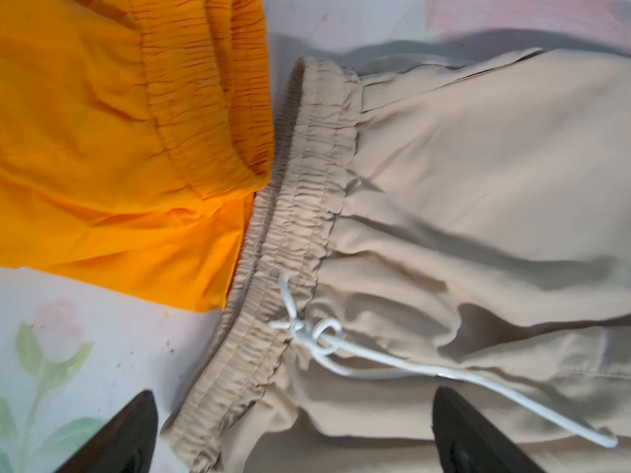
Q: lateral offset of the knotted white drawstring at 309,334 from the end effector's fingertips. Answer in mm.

12 mm right

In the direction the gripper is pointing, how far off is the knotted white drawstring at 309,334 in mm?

90 mm

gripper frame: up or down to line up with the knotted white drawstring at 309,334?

down

